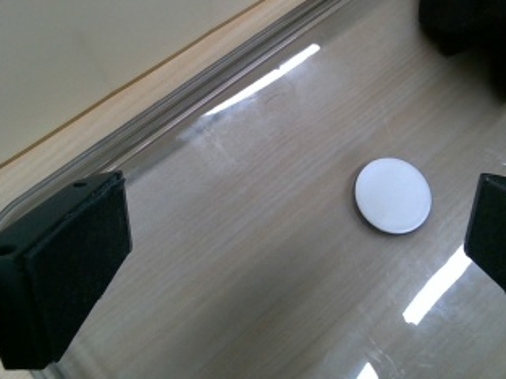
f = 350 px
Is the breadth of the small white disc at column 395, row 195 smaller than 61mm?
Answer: yes
